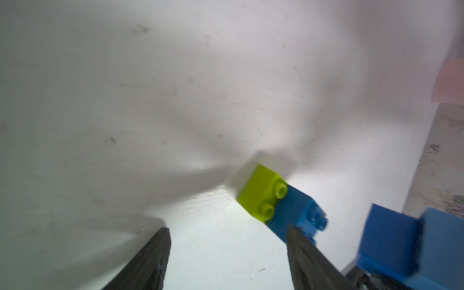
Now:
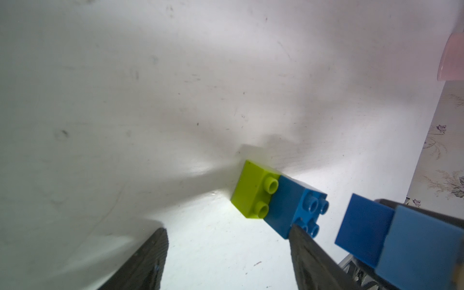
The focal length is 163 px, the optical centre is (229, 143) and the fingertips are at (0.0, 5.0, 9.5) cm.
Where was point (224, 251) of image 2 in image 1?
[232, 256]
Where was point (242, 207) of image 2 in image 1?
[248, 206]
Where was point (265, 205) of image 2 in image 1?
[271, 207]
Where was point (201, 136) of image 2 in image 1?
[222, 146]
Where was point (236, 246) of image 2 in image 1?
[244, 251]
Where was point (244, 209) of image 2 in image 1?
[251, 209]
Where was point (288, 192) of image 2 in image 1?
[294, 200]
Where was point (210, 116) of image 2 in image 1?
[231, 129]
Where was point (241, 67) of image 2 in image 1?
[260, 87]
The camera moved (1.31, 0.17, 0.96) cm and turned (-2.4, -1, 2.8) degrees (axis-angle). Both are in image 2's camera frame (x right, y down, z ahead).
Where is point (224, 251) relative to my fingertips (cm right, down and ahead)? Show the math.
In image 1: (232, 256)
Lens distortion: small
Without the rotation = (232, 256) rotated by (2.4, 1, -2.8) degrees = (240, 246)
Parallax in x = 240 - 224 = 16 px
Pixels from centre = 240 - 229 = 11 px
Depth = (focal length * move right - pixels from centre * move ahead) / parallax = (163 * 1.31 - 11 * 0.96) / 16 = (213.53 - 10.56) / 16 = 202.97 / 16 = 12.7 cm
Right of the camera ~ -0.4 cm
Down from the camera ~ 8.0 cm
Offset = (right, down, depth) - fingertips = (-0.4, 8.0, 12.7) - (0.0, 5.0, 9.5) = (-0.4, 3.0, 3.2) cm
Is that point where the fingertips would close? no
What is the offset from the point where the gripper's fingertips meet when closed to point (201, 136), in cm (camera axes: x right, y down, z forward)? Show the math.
In image 1: (222, 146)
Lens distortion: small
Without the rotation = (222, 146) rotated by (2.4, 1, -2.8) degrees = (225, 139)
Parallax in x = 225 - 201 = 24 px
Pixels from centre = 225 - 229 = -4 px
Depth = (focal length * move right - pixels from centre * move ahead) / parallax = (163 * 1.31 - (-4) * 0.96) / 24 = (213.53 - (-3.84)) / 24 = 217.37 / 24 = 9.1 cm
Right of the camera = (x - centre x) * depth / focal length = (201 - 229) * 9.1 / 163 = -1.6 cm
Down from the camera = (y - centre y) * depth / focal length = (136 - 143) * 9.1 / 163 = -0.4 cm
Offset = (right, down, depth) - fingertips = (-1.6, -0.4, 9.1) - (0.0, 5.0, 9.5) = (-1.6, -5.4, -0.4) cm
Is that point where the fingertips would close? no
